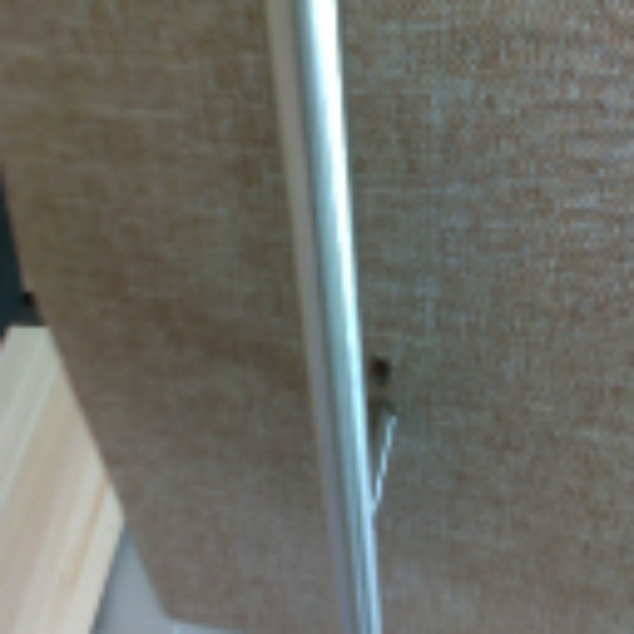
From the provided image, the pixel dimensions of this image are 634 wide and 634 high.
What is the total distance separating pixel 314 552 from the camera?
9.16 inches

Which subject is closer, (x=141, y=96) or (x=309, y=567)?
(x=141, y=96)

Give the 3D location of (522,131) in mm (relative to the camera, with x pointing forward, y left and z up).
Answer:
(122, -40, 27)

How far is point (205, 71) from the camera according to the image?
133mm

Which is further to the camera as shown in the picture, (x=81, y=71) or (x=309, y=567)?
(x=309, y=567)

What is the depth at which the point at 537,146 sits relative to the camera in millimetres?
123

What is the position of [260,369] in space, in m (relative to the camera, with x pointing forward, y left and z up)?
(0.182, 0.017, -0.012)

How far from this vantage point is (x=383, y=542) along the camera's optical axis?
8.41 inches

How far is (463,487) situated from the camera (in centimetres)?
18.8

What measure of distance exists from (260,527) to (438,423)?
88 mm

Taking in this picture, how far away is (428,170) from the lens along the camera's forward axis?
0.131 meters

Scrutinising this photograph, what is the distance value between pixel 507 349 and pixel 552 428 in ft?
0.084

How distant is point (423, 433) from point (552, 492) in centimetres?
4.0

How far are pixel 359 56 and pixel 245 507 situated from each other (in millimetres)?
143

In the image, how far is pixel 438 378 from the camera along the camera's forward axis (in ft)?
0.539

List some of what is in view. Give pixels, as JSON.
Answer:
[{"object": "metal pole", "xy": [334, 324]}]

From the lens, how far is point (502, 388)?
6.36 inches
